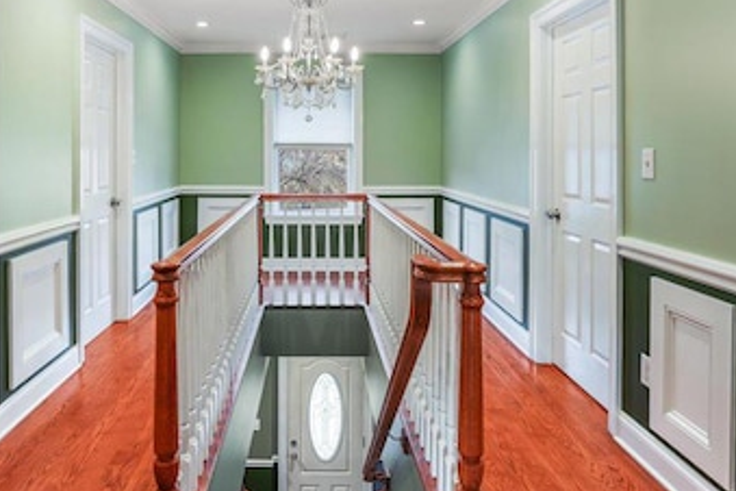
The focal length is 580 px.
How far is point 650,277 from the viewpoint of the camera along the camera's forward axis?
2.53m

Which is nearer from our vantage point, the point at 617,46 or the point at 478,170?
the point at 617,46

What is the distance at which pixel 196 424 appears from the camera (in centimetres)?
219

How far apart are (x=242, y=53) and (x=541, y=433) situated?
4.46 metres

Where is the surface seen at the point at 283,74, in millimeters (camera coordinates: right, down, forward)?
(-529, -1053, 3407)

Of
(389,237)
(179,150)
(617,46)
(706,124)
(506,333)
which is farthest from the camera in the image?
(179,150)

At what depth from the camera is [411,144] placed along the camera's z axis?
603 cm

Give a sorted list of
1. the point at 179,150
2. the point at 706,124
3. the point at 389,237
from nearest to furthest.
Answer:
1. the point at 706,124
2. the point at 389,237
3. the point at 179,150

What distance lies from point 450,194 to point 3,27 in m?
4.17

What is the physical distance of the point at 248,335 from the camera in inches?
149

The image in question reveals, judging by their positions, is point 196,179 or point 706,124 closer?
point 706,124

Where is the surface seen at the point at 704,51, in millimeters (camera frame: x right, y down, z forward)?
(1182, -703, 2118)

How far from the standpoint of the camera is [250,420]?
368cm

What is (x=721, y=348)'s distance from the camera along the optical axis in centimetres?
217

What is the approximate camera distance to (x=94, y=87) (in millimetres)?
3685

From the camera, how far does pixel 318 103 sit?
3.85 meters

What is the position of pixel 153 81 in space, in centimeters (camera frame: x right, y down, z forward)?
(-188, -143, 472)

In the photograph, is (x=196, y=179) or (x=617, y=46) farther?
(x=196, y=179)

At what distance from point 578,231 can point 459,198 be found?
206 centimetres

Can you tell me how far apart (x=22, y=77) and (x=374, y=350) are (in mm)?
2797

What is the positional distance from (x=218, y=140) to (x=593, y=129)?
12.6ft

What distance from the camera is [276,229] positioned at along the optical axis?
580 cm

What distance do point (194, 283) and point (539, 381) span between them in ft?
7.18
